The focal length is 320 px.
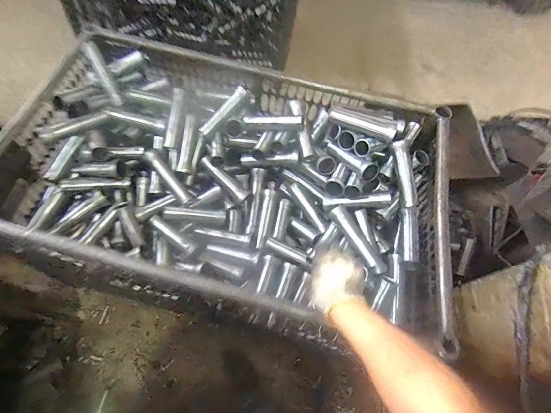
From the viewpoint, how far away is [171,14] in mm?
1444

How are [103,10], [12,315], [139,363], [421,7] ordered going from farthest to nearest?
[421,7], [103,10], [139,363], [12,315]

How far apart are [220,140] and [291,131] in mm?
228

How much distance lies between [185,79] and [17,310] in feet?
2.831

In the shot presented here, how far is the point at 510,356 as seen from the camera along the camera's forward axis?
609 millimetres

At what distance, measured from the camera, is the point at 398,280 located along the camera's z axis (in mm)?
898

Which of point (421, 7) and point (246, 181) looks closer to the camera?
point (246, 181)

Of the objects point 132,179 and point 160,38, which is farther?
point 160,38

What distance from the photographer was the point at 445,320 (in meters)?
0.722

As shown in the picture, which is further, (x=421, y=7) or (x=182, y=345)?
(x=421, y=7)

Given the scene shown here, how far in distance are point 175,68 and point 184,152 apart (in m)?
0.284

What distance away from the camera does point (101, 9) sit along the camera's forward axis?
1.417 m

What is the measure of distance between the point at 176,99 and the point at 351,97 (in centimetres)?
54.2

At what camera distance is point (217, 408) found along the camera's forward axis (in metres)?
1.156

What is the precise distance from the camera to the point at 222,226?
986 millimetres

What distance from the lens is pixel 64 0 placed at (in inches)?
55.87

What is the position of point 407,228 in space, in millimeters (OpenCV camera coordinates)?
(373, 62, 931)

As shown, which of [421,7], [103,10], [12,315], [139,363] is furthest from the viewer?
[421,7]

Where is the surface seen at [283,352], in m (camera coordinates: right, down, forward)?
(0.027, 0.544, 1.184)

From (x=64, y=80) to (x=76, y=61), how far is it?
0.240ft

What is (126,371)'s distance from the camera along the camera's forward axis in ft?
3.677

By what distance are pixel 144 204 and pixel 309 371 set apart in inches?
31.81

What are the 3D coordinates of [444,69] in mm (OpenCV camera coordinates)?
(1060, -869, 2083)
